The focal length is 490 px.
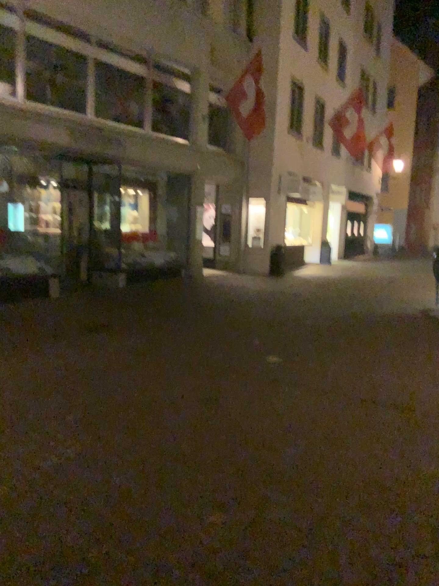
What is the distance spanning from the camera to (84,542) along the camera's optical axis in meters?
2.47

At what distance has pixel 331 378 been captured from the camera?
4.94m

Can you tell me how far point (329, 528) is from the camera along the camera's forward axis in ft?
8.13

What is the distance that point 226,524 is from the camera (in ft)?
8.42

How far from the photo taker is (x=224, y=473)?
10.2 ft

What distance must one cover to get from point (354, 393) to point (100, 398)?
2.39 m

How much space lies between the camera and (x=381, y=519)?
2.54 meters

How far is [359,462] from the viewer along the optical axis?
316cm

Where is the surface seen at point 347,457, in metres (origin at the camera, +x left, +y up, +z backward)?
(-0.86, -1.14, -3.23)

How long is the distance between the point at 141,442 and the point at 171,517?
1.04 m

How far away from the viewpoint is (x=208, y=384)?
16.1 ft

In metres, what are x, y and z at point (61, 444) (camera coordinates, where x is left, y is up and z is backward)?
(1.19, -1.19, -3.67)

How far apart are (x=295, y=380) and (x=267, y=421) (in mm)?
1075

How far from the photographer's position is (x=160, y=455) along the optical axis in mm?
3396

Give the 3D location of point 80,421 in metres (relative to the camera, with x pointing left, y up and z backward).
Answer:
(1.17, -1.14, -4.11)
